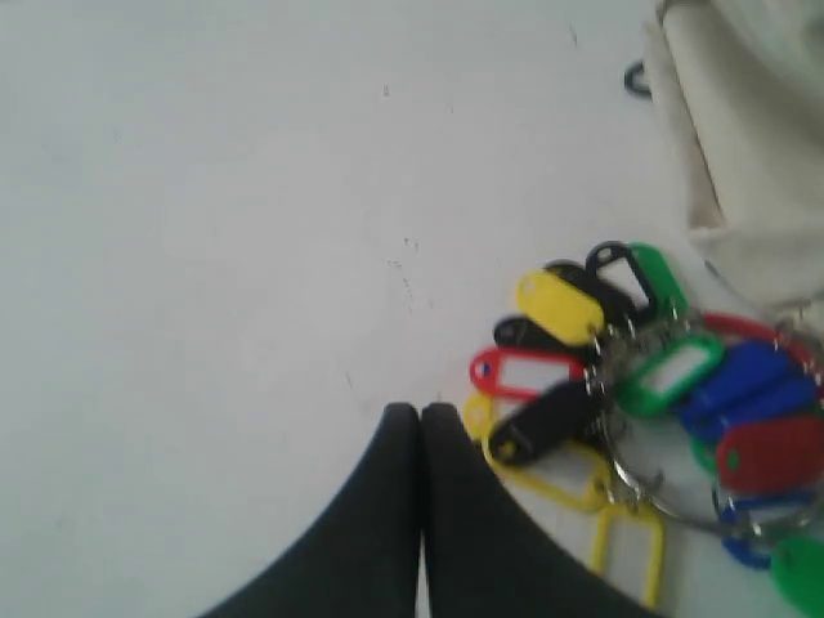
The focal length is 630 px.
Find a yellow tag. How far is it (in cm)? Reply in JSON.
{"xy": [554, 303], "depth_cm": 27.3}
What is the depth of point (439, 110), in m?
0.404
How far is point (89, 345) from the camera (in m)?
0.321
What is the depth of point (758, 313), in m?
0.264
